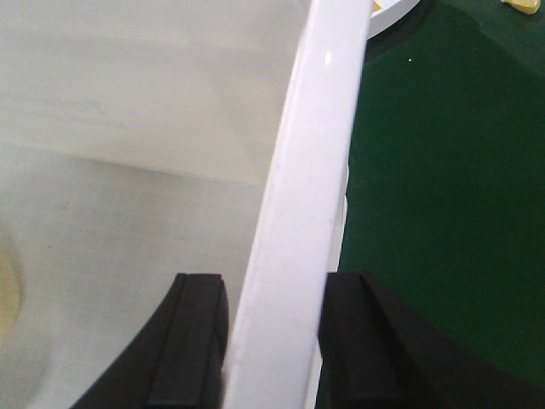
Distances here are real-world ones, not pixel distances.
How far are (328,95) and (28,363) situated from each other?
1.019 ft

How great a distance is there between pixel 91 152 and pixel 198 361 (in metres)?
0.312

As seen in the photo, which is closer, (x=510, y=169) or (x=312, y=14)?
(x=312, y=14)

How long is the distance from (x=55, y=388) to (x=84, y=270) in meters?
0.084

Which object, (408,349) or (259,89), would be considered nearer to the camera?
(408,349)

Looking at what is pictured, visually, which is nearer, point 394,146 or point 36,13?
point 36,13

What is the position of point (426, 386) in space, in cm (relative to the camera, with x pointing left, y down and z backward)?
(-2.5, 3.1, -6.8)

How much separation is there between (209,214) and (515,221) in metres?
0.282

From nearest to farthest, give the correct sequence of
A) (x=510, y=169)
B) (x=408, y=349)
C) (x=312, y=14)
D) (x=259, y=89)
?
(x=408, y=349)
(x=312, y=14)
(x=259, y=89)
(x=510, y=169)

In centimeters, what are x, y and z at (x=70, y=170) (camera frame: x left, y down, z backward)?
(17.4, -1.7, -36.5)

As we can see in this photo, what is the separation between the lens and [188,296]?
0.328ft

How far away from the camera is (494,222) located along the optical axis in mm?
397

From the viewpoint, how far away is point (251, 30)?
180 millimetres

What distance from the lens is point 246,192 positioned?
0.344 m

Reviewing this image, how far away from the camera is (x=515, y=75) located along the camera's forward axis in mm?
491

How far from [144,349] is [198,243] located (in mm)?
248

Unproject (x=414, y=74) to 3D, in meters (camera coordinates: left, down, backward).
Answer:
(-0.166, -0.136, -0.496)

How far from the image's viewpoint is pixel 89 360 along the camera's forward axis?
29.9cm

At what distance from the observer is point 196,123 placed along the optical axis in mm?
264

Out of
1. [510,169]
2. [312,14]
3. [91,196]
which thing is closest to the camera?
[312,14]

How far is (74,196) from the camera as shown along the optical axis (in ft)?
1.166

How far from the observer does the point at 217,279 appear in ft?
0.349
